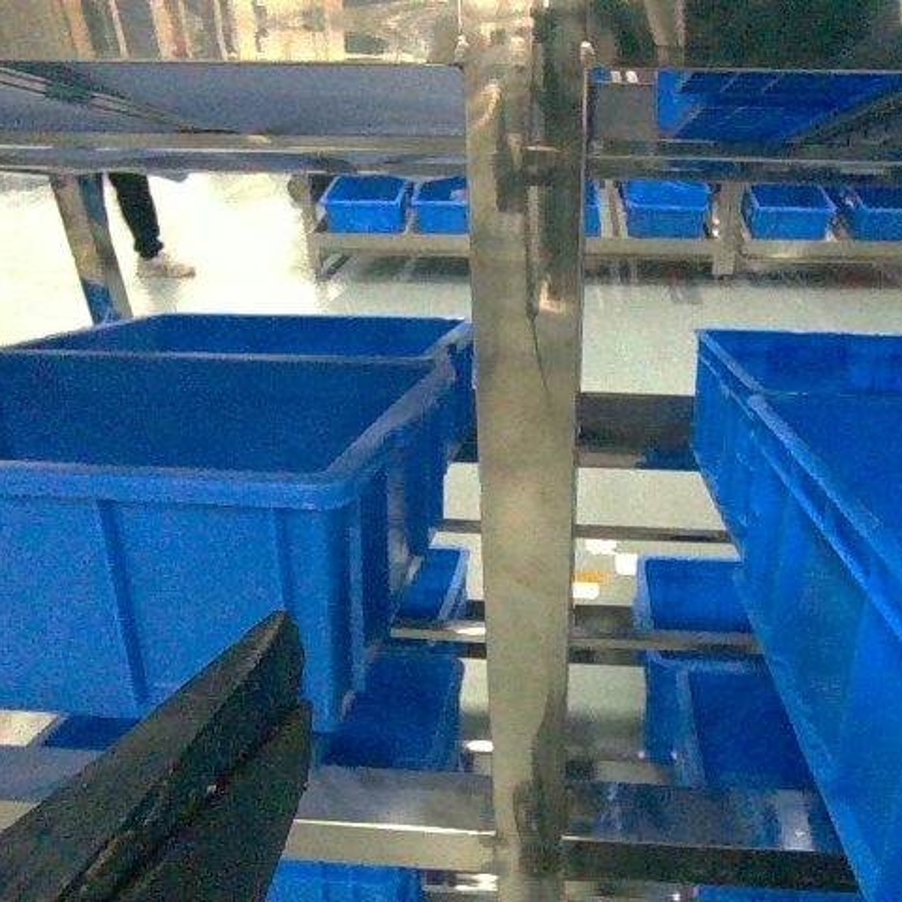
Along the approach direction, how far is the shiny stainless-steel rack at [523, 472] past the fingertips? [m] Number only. 0.181
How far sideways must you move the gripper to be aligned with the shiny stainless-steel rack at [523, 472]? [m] left 0.021
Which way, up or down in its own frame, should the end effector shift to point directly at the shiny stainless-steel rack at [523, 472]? down
